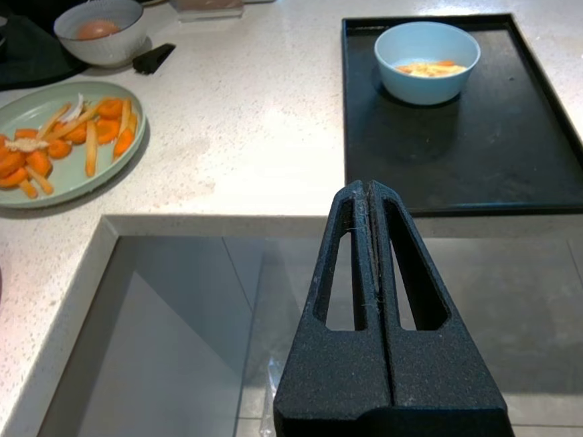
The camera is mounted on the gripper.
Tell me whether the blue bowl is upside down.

No, it's upright.

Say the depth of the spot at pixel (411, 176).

Seen from the camera, the spot at pixel (411, 176) lies at a depth of 44.3 cm.

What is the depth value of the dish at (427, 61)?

Along the camera's viewing axis, the dish at (427, 61) is 54.5 cm out.

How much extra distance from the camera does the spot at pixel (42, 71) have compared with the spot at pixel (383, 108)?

The spot at pixel (42, 71) sits deeper in the scene than the spot at pixel (383, 108), by 8.7 cm.

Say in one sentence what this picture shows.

A black gripper points toward a pale speckled countertop holding a plate of food, a blue bowl on a black tray, and another bowl at the back.

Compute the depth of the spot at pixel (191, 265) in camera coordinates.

Relative to the camera, the spot at pixel (191, 265) sits at a depth of 72.3 cm.

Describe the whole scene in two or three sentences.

A pale speckled countertop runs across the view, with a green plate of orange and yellowish food pieces on the left and a black tray holding a light blue bowl on the right. A white bowl with a round orange-brown item in it sits near the back left. In the foreground, a black gripper with slotted fingers hangs over the grey area in front of the counter.

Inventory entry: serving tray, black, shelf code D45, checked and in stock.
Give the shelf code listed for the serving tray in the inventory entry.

D45

